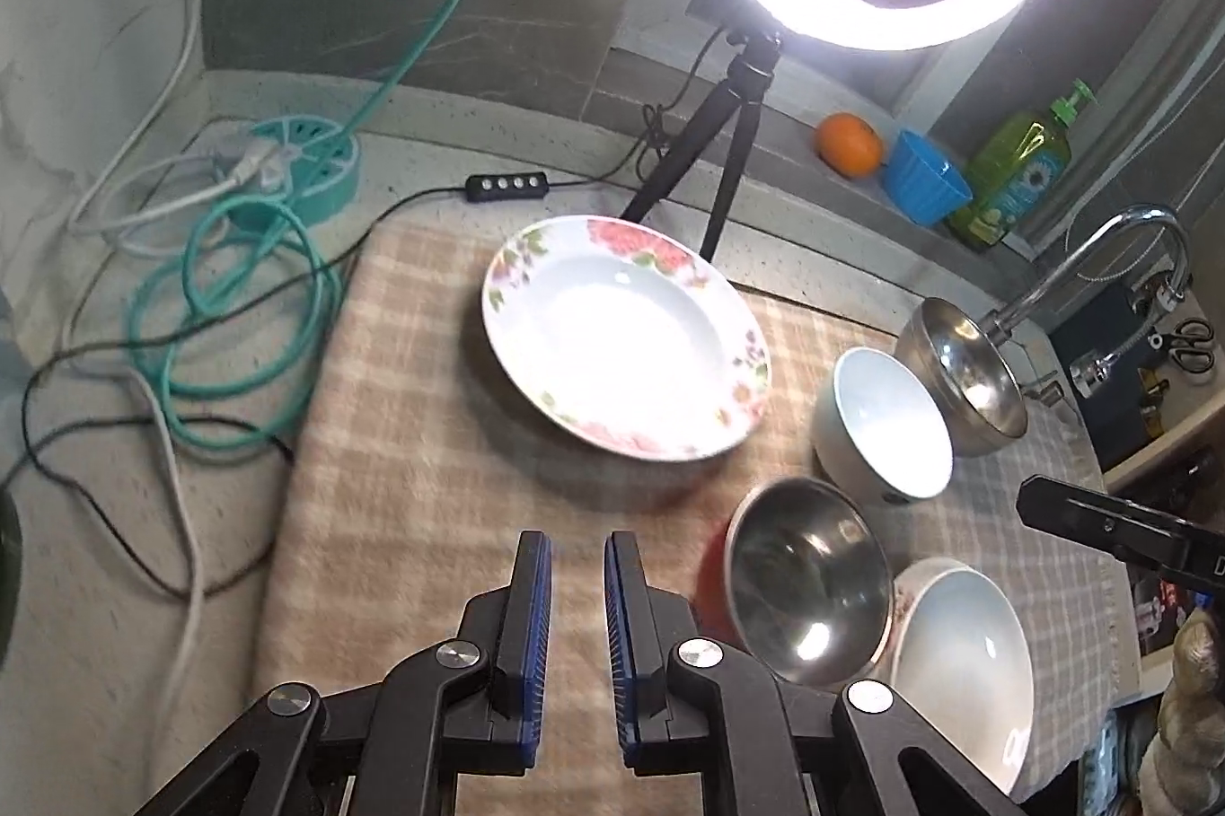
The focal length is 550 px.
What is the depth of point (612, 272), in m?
0.356
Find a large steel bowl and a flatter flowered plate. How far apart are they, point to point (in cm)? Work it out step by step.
Large steel bowl: pixel (973, 409), depth ≈ 32.9 cm
Flatter flowered plate: pixel (614, 329), depth ≈ 34.5 cm
Difference in the image plane ≈ 27.1 cm
Depth difference = 34.5 − 32.9 = 1.6 cm
Distance = √(difference in the image plane² + depth difference²) = √(27.1² + 1.6²) = 27.1 cm
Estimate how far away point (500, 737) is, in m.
0.067
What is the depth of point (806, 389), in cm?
38.2
